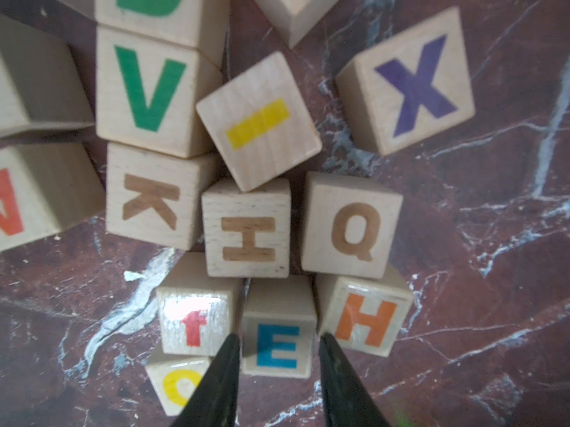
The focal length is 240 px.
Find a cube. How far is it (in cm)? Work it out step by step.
Pixel: (403, 83)
Edge pixels: (390, 38), (432, 134)
Span in pixels = √((432 − 390)² + (134 − 38)²) = 105 px
Real span ≈ 2.9 cm
Distance from the camera = focal length × real span ÷ span in pixels = 240 × 2.9 ÷ 105 = 6.6 cm
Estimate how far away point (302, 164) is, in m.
0.106
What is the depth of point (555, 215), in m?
0.110
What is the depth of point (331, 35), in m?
0.092
